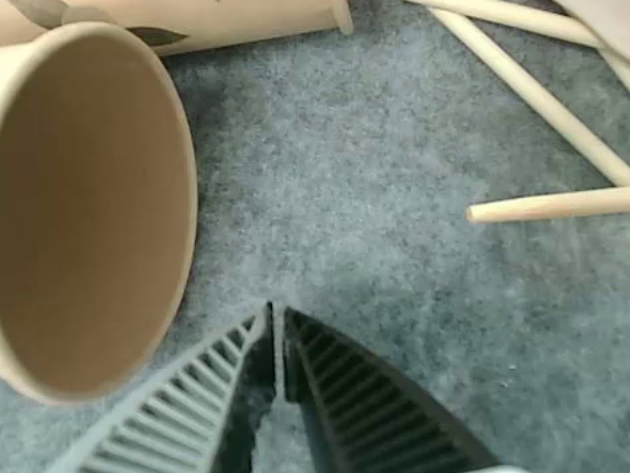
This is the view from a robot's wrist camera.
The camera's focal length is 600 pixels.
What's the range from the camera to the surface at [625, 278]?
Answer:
approx. 14.1 cm
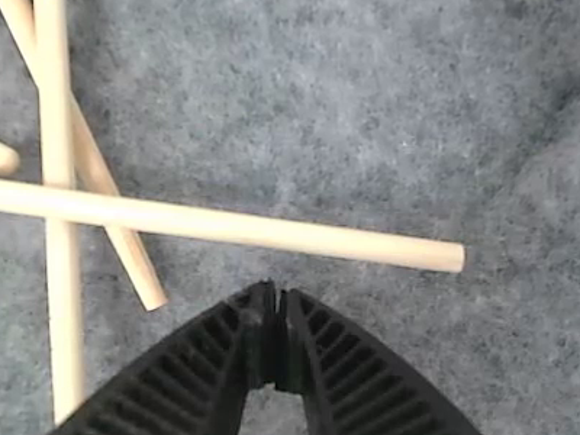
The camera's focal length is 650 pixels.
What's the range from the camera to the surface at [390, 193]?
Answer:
approx. 14.6 cm
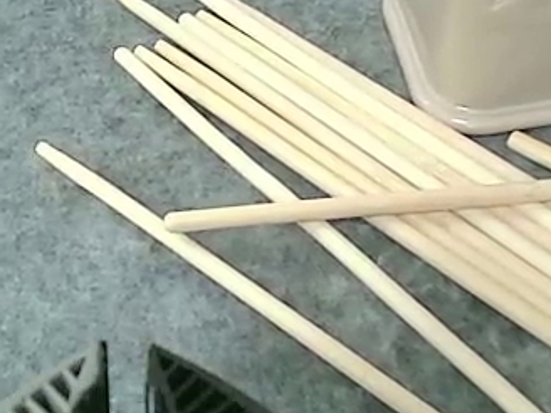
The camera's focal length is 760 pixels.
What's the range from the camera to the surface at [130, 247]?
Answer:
approx. 19.9 cm
